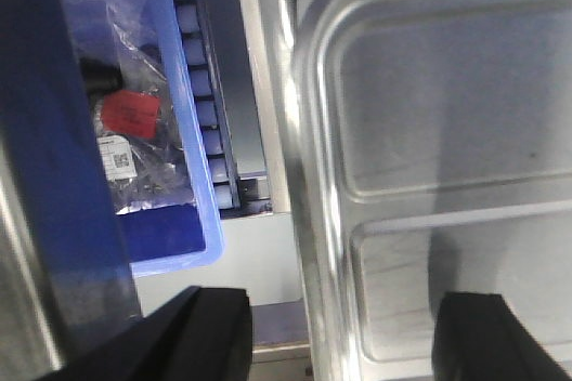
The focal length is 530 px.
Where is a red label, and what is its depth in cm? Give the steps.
Position in the image: (135, 120)
Edge pixels: (125, 133), (134, 92)
Size in the image = √((134 - 125)² + (133 - 92)²) = 42 px
Real size ≈ 5.1 cm
Distance from the camera = focal length × real size / size in the image = 530 × 5.1 / 42 = 64.4 cm
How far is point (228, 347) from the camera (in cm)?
9.8
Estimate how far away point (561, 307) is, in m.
0.131
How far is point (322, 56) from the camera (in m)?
0.107
